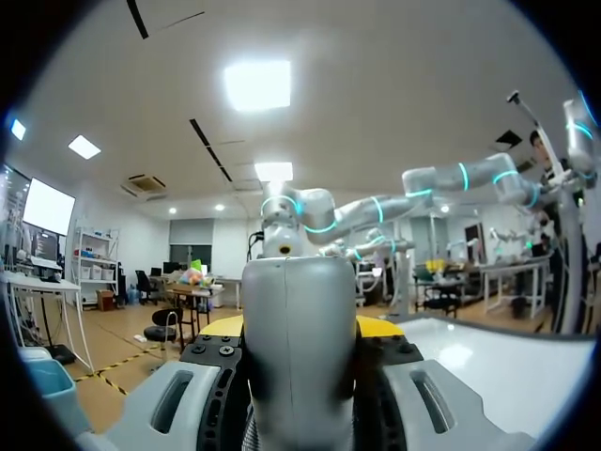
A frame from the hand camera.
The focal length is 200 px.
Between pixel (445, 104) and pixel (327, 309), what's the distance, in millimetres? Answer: 2661
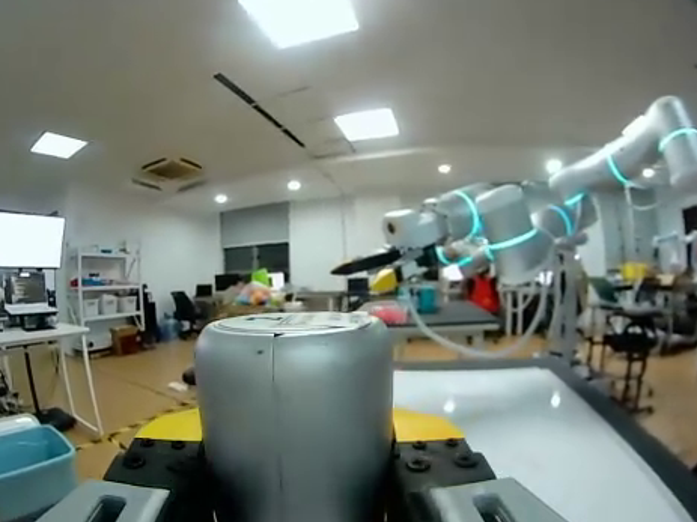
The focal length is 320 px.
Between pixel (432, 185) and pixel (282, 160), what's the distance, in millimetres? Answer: 2501
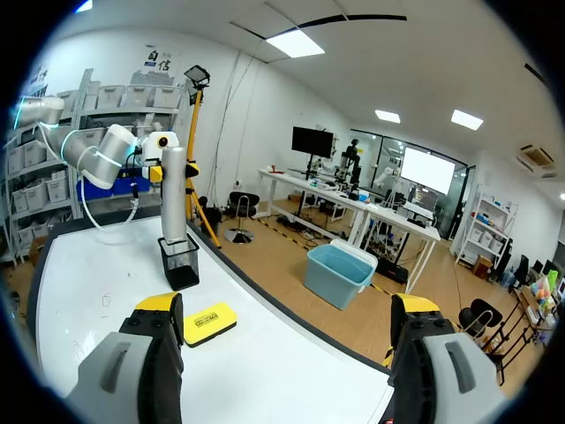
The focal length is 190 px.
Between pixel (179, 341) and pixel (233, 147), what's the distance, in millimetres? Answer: 2960
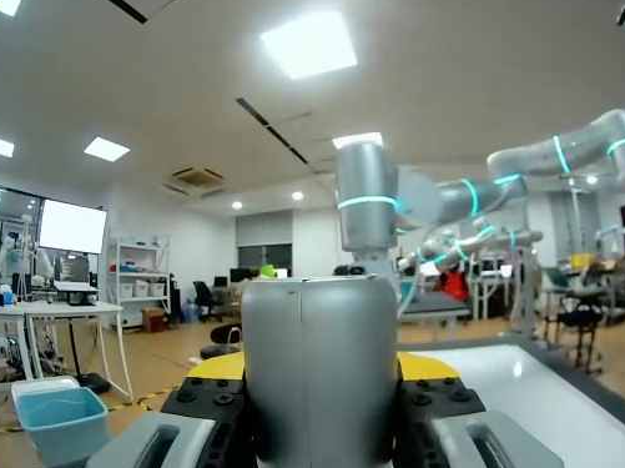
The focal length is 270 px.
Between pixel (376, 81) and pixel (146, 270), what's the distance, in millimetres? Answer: 4582
